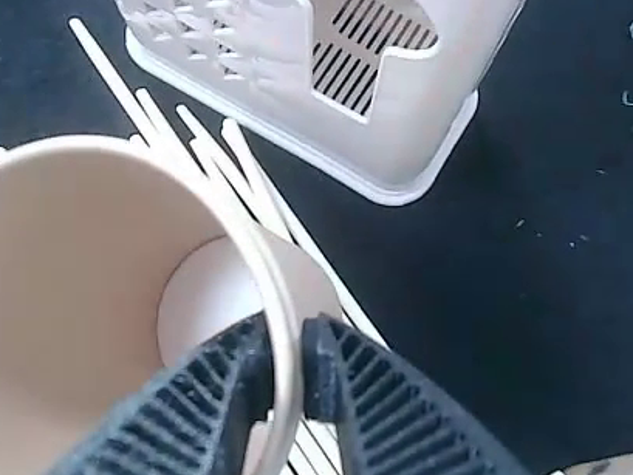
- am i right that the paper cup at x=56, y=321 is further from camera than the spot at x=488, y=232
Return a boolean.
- false
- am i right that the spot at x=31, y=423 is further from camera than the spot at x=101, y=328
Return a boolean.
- false
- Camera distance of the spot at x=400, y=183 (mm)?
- 279 mm
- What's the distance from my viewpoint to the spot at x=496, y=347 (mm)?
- 267 mm
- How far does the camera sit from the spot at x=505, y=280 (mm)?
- 274 mm
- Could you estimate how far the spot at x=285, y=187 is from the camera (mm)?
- 283 mm
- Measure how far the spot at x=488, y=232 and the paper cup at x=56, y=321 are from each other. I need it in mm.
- 171 mm
